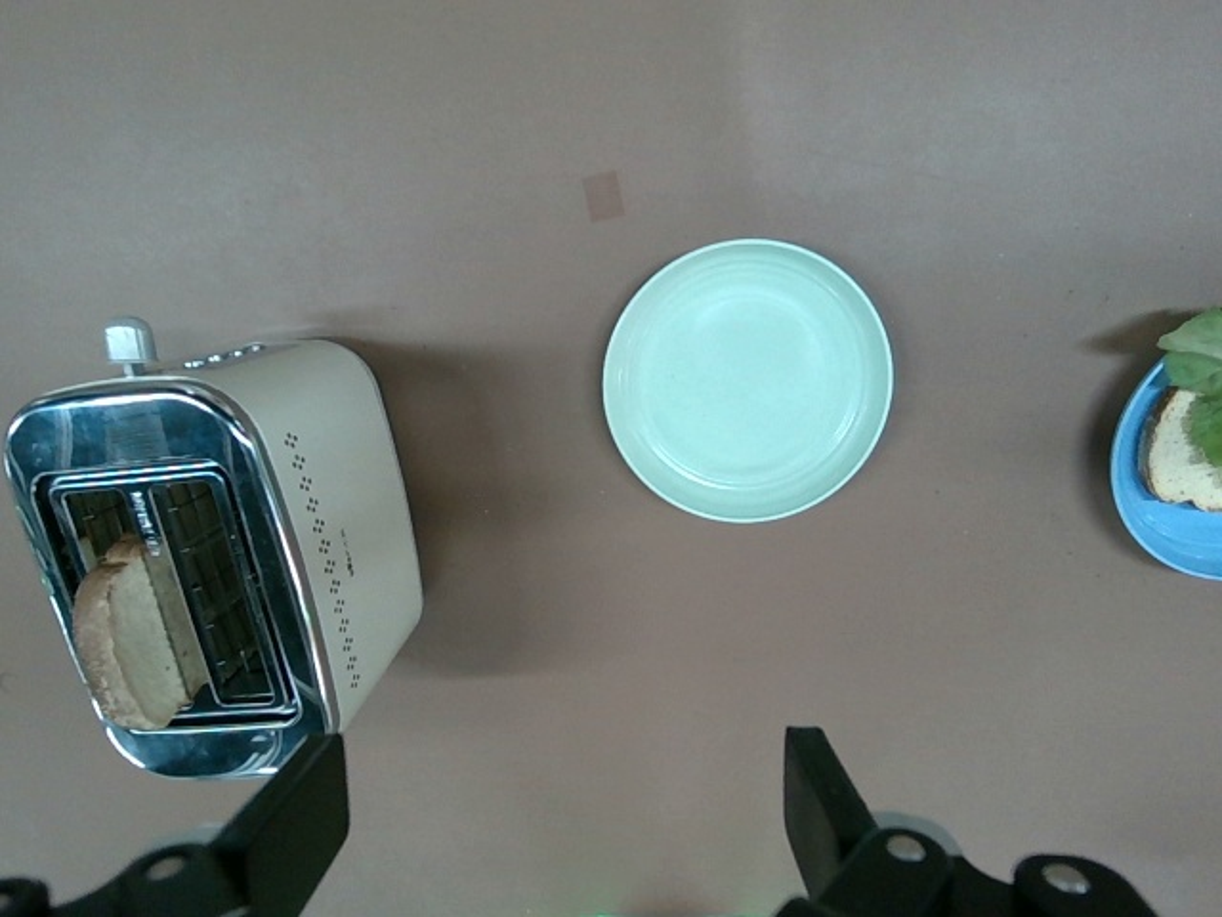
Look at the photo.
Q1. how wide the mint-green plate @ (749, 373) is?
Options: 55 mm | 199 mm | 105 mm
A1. 199 mm

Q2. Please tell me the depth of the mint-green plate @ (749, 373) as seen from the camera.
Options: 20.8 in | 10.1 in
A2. 20.8 in

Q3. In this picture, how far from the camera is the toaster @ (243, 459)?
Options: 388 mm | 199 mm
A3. 388 mm

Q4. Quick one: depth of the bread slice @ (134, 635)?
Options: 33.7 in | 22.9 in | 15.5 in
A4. 15.5 in

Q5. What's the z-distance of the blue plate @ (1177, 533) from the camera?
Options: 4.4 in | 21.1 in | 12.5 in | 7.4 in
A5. 21.1 in

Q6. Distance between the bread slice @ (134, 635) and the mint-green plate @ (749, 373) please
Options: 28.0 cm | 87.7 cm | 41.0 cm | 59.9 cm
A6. 41.0 cm

